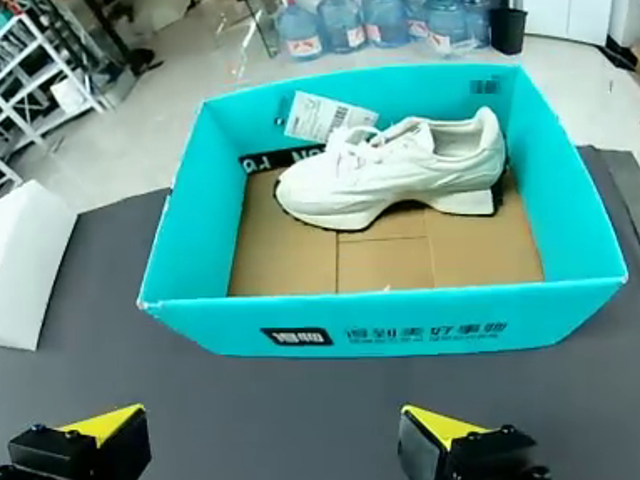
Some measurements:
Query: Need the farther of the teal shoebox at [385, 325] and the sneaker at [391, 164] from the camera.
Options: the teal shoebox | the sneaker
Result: the sneaker
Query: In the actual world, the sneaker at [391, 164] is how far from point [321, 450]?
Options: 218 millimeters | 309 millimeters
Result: 309 millimeters
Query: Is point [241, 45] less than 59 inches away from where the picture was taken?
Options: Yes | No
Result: No
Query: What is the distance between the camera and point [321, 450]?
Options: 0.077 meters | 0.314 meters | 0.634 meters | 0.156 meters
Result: 0.314 meters
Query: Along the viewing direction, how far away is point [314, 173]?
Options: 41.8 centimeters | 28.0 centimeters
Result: 41.8 centimeters
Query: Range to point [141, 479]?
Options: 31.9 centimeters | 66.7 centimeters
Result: 31.9 centimeters
